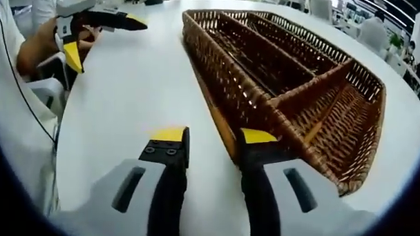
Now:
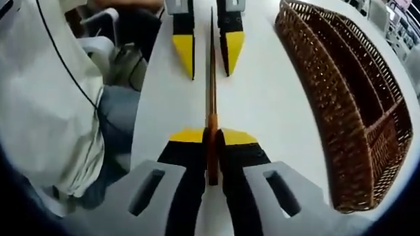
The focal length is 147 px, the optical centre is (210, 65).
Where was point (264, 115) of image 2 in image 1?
[154, 110]
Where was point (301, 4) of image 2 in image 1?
[207, 12]
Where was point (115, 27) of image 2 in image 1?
[64, 70]
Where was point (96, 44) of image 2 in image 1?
[47, 85]
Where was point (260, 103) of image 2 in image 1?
[150, 101]
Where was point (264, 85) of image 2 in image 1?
[157, 86]
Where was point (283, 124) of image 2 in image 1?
[175, 116]
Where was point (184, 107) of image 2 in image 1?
[90, 111]
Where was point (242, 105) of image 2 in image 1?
[133, 104]
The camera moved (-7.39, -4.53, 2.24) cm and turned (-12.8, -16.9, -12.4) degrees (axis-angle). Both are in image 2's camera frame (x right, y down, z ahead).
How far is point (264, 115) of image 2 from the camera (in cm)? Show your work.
Same point in image 1: (154, 110)
Lens distortion: too large to triangulate
Estimated depth ≈ 13.4 cm
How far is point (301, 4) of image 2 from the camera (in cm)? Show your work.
Same point in image 1: (207, 12)
Lens distortion: too large to triangulate
Estimated depth ≈ 23.1 cm
